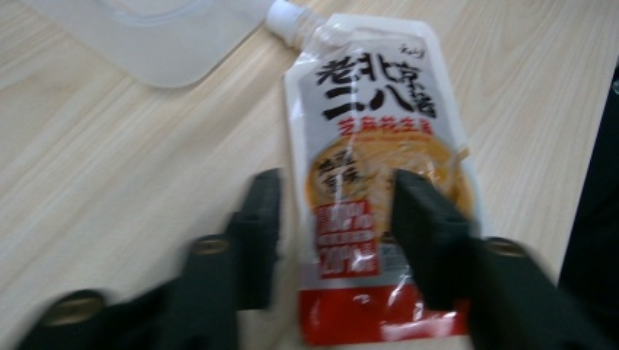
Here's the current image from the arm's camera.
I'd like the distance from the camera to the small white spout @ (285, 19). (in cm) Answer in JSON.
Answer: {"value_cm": 17.0}
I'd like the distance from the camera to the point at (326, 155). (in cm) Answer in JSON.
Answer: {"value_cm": 13.8}
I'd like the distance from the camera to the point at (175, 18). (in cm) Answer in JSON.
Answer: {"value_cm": 11.0}
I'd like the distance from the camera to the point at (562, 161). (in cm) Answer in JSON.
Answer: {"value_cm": 17.3}
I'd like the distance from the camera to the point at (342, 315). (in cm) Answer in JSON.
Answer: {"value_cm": 11.7}
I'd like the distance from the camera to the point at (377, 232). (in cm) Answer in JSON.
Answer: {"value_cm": 11.7}
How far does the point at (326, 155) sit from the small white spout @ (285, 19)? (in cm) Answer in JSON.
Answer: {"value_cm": 8.4}
